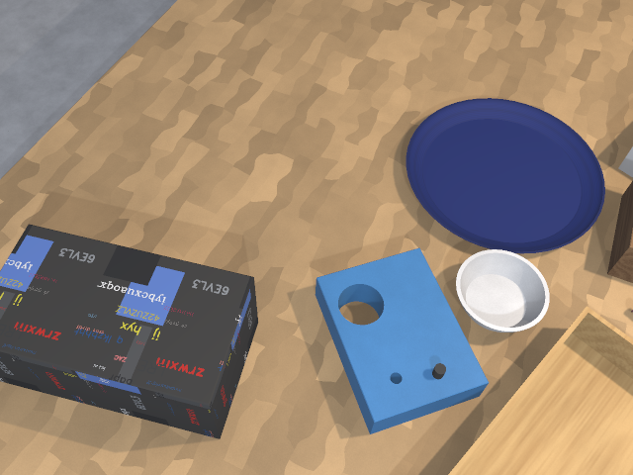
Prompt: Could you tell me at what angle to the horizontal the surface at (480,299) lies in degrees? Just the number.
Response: 0

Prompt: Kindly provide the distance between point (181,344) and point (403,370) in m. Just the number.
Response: 0.136

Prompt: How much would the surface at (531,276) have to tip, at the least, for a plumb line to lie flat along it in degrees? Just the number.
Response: 23

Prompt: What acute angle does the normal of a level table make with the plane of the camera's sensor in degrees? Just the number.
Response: 57

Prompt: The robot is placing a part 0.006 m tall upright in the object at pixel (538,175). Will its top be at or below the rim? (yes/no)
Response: yes

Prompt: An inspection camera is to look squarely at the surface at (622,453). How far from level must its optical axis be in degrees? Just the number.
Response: 90

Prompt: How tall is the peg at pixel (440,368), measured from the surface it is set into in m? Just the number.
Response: 0.008

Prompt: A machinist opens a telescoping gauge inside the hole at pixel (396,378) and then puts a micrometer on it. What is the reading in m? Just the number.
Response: 0.007

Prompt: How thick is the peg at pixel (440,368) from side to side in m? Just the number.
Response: 0.007

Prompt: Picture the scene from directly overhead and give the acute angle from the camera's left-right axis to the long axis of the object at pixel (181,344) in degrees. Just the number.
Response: 14

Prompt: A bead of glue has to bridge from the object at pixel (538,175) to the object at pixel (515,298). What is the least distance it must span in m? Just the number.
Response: 0.009

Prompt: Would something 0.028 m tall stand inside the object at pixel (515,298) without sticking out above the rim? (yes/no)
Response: no

